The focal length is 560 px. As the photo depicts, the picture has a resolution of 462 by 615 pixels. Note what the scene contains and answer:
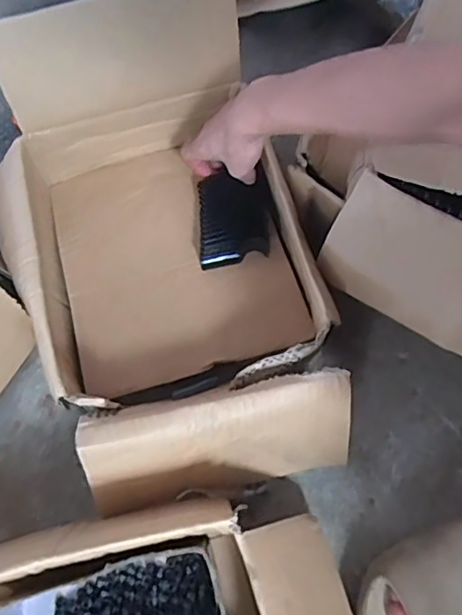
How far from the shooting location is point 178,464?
0.55m

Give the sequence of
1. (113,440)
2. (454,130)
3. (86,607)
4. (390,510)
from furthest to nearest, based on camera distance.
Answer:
(390,510) → (86,607) → (113,440) → (454,130)

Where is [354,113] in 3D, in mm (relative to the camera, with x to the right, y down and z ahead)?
(98, -154, 433)

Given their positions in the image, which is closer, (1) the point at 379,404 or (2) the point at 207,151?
(2) the point at 207,151

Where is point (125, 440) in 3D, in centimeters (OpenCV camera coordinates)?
(-9.6, 11.8, 51.6)

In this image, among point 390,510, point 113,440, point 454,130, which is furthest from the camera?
point 390,510

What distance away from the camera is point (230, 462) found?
57.3 centimetres

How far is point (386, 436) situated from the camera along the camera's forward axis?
653 millimetres

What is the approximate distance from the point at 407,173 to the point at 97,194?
381 mm

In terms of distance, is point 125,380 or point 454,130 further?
point 125,380

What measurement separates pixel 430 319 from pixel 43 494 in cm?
45.0

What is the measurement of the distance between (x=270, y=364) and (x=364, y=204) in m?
0.18

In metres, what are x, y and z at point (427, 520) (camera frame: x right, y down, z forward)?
(0.205, 0.221, 0.622)

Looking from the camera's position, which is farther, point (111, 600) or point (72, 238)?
point (72, 238)

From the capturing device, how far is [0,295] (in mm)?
588

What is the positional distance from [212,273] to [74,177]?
23.0 cm

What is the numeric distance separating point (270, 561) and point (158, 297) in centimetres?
30.4

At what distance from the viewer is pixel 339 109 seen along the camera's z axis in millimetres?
438

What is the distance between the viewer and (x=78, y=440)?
0.52 meters

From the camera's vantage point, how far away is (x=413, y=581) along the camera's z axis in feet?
1.80

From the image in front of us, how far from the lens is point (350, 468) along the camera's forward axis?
2.102ft

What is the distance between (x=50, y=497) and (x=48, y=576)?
13.6 cm

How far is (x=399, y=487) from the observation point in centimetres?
63.4
